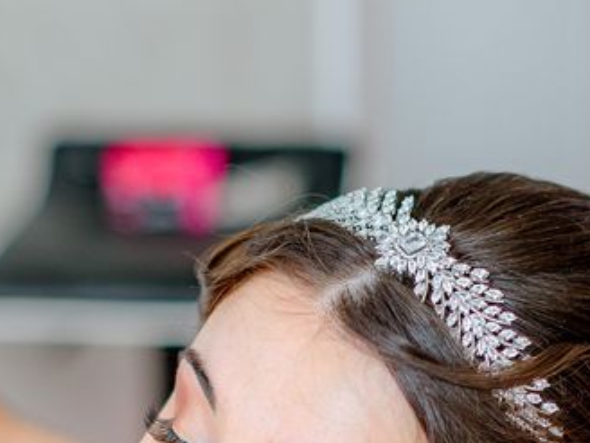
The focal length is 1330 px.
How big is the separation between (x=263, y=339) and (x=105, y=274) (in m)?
0.79

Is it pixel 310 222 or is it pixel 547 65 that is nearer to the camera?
pixel 310 222

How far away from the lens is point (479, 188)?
82cm

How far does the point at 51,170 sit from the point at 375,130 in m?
0.85

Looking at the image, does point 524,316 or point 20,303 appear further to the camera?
point 20,303

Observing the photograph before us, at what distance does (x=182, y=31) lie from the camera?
2201mm

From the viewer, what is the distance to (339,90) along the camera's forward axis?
237 centimetres

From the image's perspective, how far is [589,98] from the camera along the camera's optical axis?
2620 mm

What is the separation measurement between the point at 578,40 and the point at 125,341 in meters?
1.41

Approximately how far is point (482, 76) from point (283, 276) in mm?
1958

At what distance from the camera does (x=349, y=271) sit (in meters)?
0.79

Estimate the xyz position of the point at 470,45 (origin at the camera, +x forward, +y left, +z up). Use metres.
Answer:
(2.68, -0.35, 0.35)

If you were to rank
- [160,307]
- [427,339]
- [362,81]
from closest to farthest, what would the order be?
[427,339] → [160,307] → [362,81]

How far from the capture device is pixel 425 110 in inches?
106

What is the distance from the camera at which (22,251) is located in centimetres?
158

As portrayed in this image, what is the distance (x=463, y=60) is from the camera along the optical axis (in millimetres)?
2688

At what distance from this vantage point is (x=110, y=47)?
6.97ft

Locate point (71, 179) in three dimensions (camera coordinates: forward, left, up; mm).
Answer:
(1745, 294, 55)

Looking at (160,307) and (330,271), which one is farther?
(160,307)

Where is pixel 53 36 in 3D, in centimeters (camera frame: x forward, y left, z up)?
(205, 38, 29)

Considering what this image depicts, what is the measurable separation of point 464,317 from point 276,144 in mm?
995

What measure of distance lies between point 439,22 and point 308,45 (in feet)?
1.40

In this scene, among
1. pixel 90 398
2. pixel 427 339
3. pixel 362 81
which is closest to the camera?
pixel 427 339
